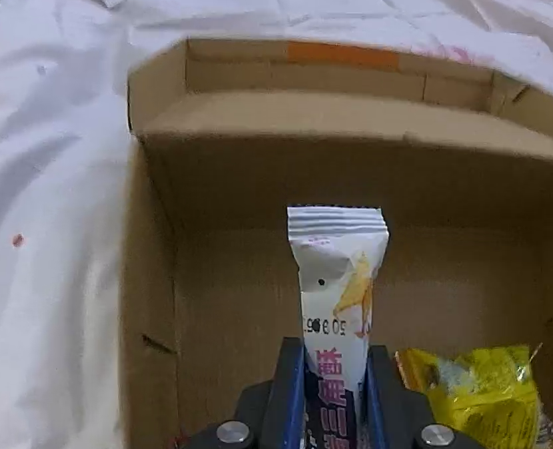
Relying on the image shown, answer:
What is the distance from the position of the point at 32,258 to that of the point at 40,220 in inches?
1.40

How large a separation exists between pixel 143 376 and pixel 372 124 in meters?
0.155

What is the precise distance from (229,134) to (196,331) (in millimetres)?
125

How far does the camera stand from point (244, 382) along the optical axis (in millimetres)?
229

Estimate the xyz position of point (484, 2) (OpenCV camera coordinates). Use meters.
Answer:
(0.374, -0.431, 0.623)

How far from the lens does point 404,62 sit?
0.334 metres

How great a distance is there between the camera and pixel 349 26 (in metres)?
0.531

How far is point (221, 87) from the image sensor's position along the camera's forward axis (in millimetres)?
331

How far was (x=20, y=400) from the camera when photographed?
217mm

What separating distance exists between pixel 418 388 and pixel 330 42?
0.908 ft

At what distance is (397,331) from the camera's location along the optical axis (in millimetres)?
247

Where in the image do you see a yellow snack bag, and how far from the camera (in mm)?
[483, 398], 190 mm

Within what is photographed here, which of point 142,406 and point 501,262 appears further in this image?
point 501,262

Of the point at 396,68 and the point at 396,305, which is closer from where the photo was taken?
the point at 396,305

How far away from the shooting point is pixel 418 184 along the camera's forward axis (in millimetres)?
219

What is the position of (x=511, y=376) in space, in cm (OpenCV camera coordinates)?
(13.5, 8.8, 19.8)

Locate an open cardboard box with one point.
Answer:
(170, 238)

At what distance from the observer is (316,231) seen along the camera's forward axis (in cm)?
11.4
